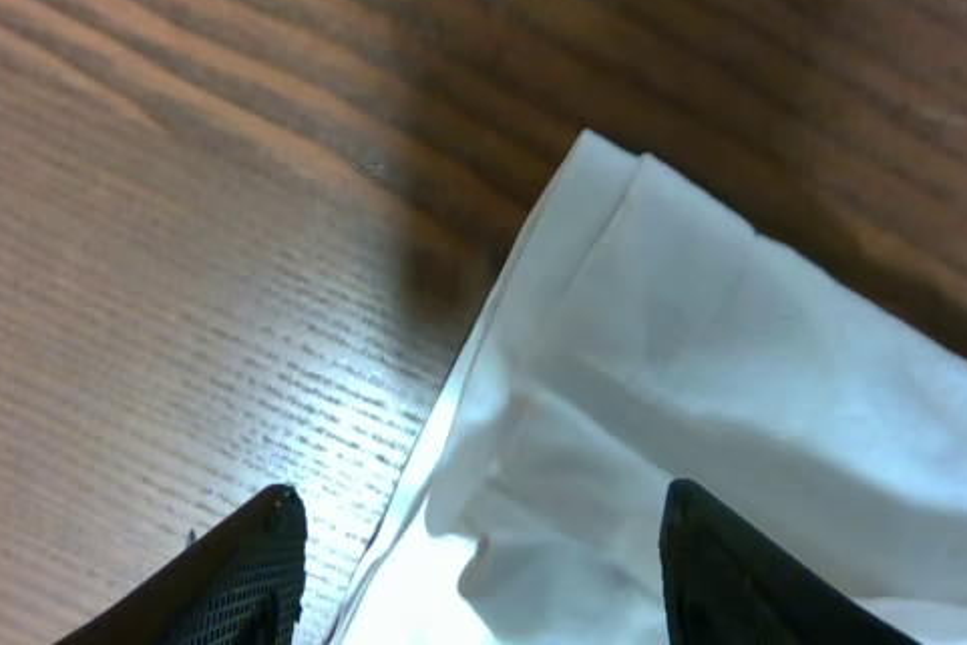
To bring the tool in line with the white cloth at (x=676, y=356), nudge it right.
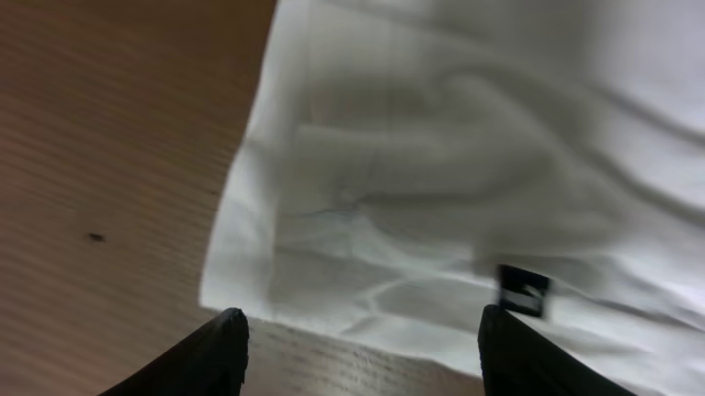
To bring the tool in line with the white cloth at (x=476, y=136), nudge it right.
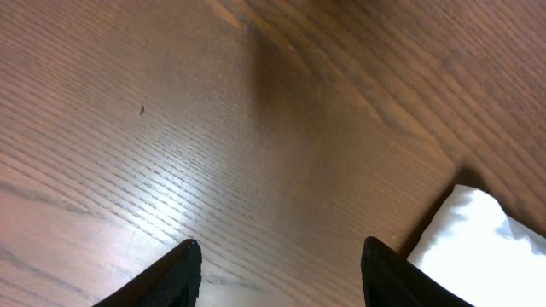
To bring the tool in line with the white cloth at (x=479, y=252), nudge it right.
